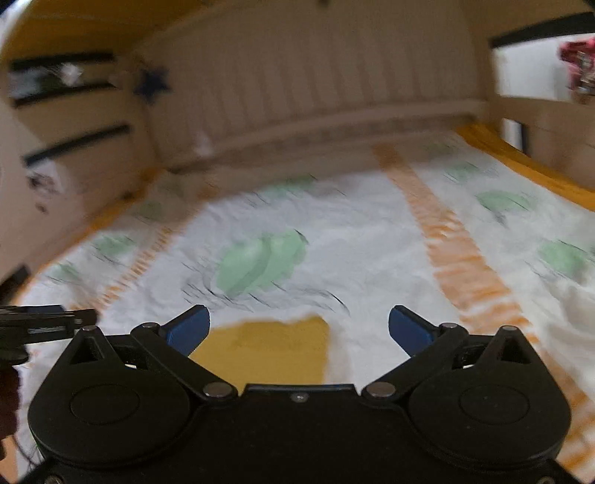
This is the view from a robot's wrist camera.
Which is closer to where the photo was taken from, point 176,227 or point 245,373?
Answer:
Point 245,373
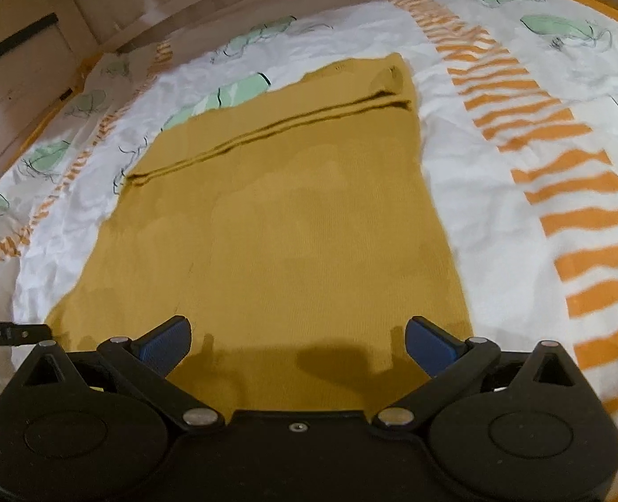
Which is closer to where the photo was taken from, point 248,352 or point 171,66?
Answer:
Point 248,352
